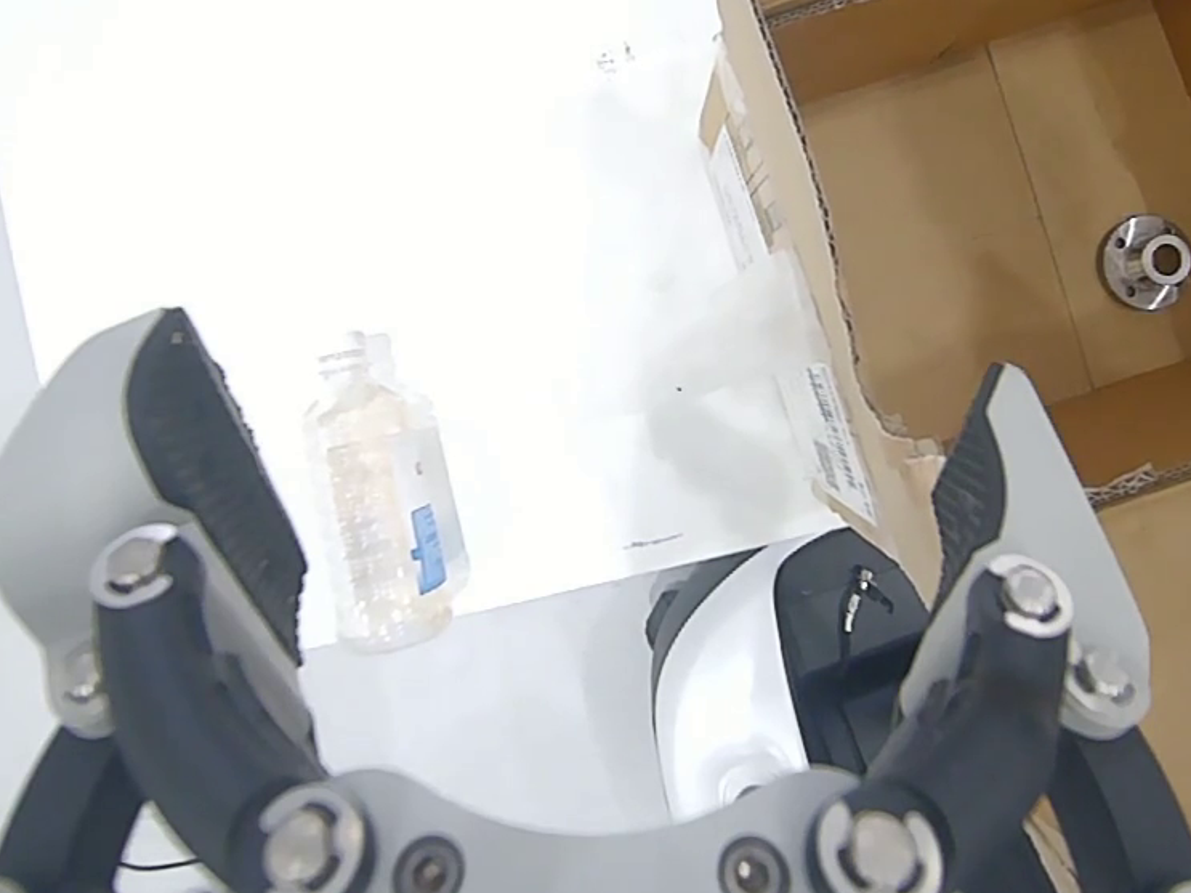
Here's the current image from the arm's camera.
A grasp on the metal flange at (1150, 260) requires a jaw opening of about 2.0 inches.
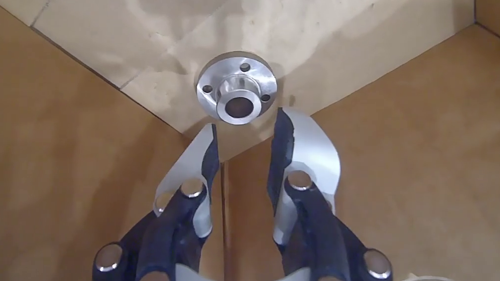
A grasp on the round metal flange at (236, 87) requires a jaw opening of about 2.1 inches.
